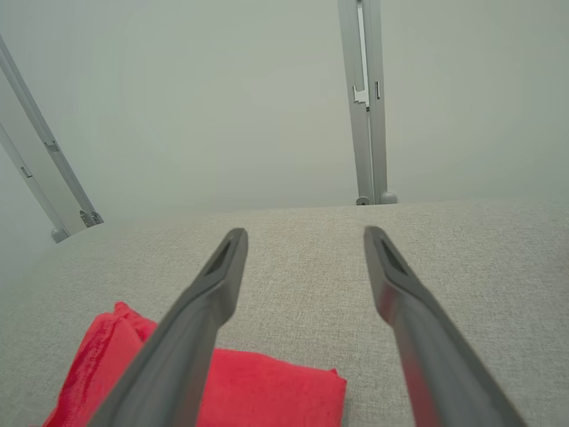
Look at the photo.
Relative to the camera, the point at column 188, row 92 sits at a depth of 681 mm.
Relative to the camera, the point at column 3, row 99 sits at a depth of 802 mm.
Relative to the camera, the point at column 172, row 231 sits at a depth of 474 mm.
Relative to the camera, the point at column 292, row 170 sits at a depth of 709 mm.
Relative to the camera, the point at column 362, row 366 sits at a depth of 215 mm.
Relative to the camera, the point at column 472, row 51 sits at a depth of 482 mm.
